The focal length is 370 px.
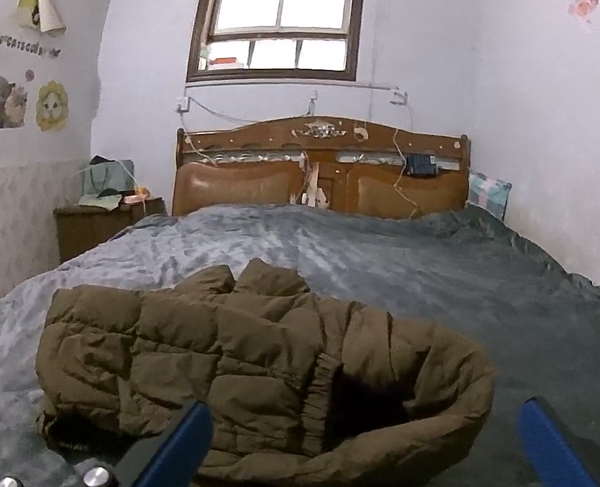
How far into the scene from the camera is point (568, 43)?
1.024 meters

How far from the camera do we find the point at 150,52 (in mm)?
2142

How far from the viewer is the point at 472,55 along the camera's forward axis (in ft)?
6.578

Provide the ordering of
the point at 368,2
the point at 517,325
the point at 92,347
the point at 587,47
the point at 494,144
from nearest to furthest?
the point at 92,347
the point at 517,325
the point at 587,47
the point at 494,144
the point at 368,2

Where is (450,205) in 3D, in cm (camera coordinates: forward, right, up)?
(196.8, 83.9, 23.0)

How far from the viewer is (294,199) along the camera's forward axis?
6.766 feet

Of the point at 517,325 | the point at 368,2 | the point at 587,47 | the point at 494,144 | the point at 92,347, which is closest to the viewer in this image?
the point at 92,347

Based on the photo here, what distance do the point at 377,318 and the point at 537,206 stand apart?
52.73 inches

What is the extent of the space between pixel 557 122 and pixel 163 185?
7.200 feet

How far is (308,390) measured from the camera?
31.2cm

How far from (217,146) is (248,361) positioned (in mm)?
2050

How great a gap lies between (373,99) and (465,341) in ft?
6.814

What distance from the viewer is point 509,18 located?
4.878 feet

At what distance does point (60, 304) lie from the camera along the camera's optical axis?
41.6 cm

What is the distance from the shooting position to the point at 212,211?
1.811 meters

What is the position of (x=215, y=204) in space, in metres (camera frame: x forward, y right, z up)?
(2.080, -0.487, 0.229)

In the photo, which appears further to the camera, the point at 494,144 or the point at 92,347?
the point at 494,144

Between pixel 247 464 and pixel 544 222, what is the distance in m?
1.478

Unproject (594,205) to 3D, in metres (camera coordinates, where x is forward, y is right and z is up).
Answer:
(0.955, 0.973, 0.165)

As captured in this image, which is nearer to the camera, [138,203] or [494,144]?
[494,144]

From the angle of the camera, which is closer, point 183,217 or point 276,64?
point 183,217

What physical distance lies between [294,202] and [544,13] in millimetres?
1630

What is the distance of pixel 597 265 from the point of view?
36.53 inches
